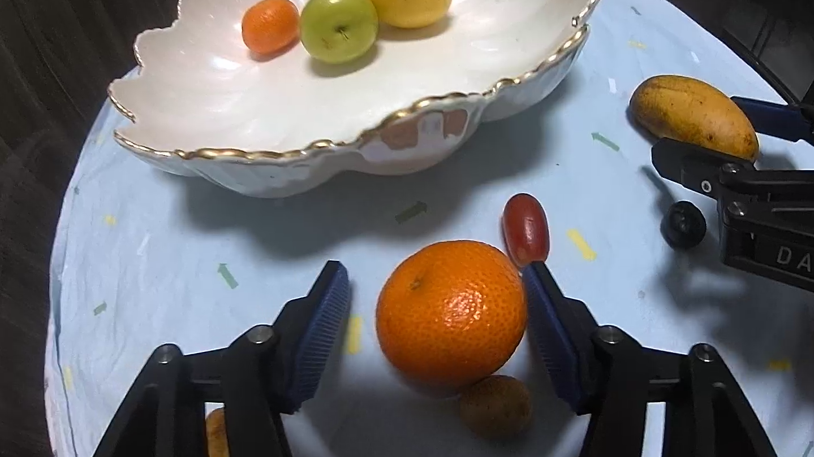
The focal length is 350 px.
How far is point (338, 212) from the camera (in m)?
0.15
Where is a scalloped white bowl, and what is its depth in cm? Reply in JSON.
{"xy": [273, 127], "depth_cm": 17.5}
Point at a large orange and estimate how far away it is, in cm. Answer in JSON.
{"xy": [452, 308], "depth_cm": 8.5}
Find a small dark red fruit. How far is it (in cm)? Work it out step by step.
Location: (524, 226)
Edges: (503, 234), (547, 224)
Apparent size = √((547 − 503)² + (234 − 224)²) = 45 px
True size ≈ 1.7 cm
Depth = focal length × true size ÷ apparent size = 350 × 1.7 ÷ 45 = 13.2 cm
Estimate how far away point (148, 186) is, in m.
0.17
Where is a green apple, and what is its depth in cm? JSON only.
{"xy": [339, 22], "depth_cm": 17.5}
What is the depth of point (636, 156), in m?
0.15
